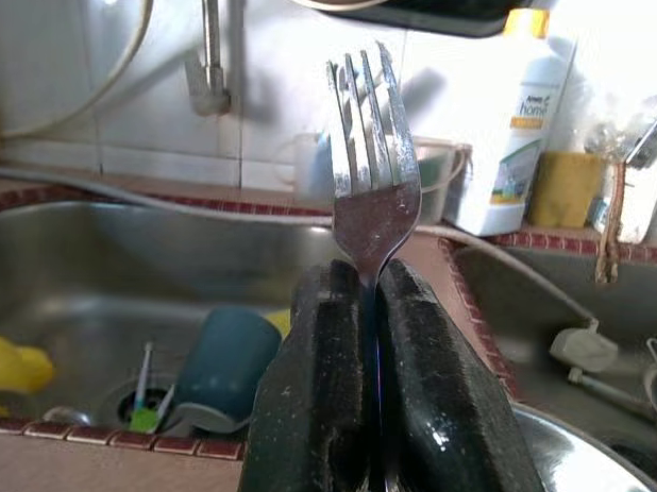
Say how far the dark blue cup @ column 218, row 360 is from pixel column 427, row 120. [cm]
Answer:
My estimate is 37.2cm.
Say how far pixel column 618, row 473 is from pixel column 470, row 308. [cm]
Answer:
My estimate is 17.4cm.
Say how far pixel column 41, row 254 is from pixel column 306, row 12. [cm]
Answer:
My estimate is 41.2cm.
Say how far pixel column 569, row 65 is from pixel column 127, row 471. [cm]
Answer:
My estimate is 57.5cm.
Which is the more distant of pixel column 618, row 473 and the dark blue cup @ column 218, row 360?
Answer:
The dark blue cup @ column 218, row 360 is more distant.
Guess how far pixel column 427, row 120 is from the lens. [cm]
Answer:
Close to 53.0cm.
